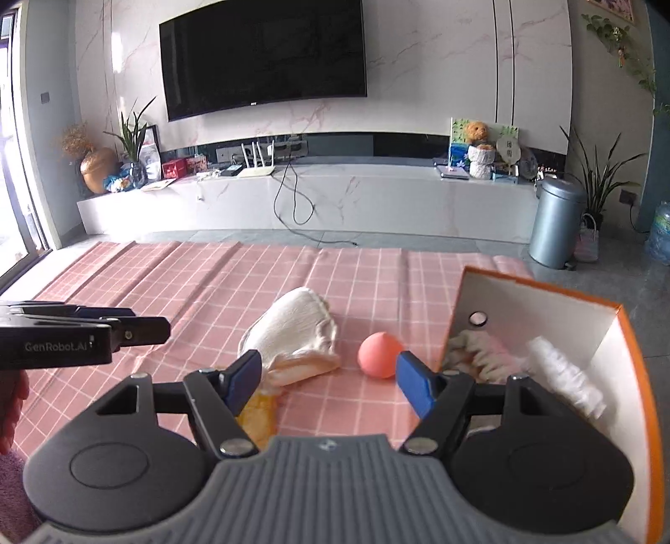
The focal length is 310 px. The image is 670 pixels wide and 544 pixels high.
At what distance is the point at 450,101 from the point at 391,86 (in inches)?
12.36

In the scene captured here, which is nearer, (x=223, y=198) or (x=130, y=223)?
(x=223, y=198)

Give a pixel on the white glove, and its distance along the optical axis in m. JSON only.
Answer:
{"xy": [293, 335], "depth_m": 0.369}

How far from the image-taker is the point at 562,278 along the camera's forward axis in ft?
3.719

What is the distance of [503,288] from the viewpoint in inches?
11.98

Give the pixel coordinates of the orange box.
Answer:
(628, 356)

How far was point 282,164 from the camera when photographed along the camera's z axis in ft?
5.386

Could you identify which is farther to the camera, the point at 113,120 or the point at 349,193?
the point at 113,120

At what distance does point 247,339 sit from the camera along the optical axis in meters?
0.388

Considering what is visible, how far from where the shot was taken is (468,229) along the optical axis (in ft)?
4.723

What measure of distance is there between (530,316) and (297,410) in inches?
11.02

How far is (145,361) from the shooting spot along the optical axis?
37.2cm

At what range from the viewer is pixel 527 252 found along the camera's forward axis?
52.50 inches

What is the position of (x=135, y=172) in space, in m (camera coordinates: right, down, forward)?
(-1.323, -0.753, 1.722)

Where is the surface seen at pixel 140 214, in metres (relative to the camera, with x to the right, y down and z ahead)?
(-1.283, -0.466, 1.798)

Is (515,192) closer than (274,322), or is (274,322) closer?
(274,322)

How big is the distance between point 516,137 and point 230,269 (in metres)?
1.555

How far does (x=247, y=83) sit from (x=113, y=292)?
1.371m

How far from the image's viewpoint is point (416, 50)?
120.9cm
